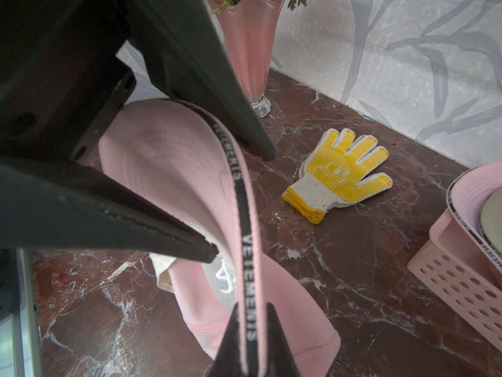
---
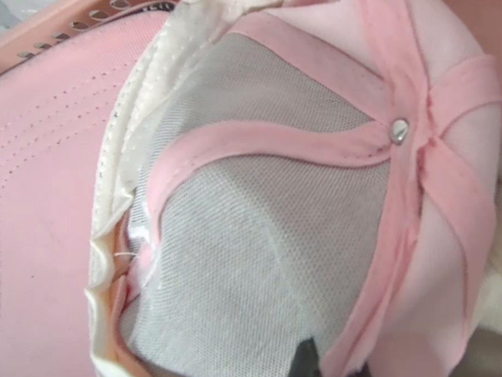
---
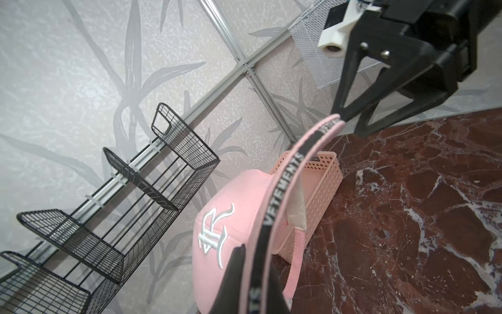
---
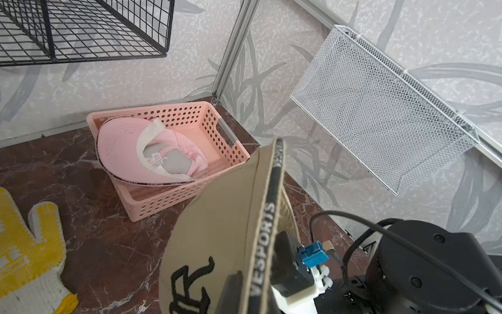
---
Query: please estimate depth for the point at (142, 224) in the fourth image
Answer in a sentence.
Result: It's roughly 42.3 centimeters from the lens.
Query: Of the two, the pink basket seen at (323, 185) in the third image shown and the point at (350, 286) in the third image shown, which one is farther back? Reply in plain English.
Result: The pink basket seen at (323, 185) in the third image shown, I'd say.
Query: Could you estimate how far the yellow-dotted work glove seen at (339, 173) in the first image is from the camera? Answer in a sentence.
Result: Its depth is about 39.5 centimeters.
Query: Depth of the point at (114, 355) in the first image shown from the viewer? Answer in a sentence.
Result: Its depth is about 26.6 centimeters.
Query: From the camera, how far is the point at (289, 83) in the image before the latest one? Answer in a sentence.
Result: Its depth is about 70.1 centimeters.
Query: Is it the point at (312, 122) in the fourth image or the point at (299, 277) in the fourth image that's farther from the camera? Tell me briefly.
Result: the point at (312, 122) in the fourth image
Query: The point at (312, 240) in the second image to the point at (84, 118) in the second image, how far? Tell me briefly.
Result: roughly 12.5 centimeters
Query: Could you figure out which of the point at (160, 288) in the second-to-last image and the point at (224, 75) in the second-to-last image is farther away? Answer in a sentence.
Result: The point at (224, 75) in the second-to-last image is more distant.
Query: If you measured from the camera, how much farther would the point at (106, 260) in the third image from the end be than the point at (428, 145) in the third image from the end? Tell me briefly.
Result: 6.5 centimeters behind.
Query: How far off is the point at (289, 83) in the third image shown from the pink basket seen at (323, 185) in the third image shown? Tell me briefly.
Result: About 42.3 centimeters apart.
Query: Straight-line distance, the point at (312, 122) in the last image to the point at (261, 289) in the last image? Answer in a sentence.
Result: It's about 67.9 centimeters.
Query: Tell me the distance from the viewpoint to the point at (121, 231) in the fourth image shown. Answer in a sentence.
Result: The depth is 40.0 centimeters.
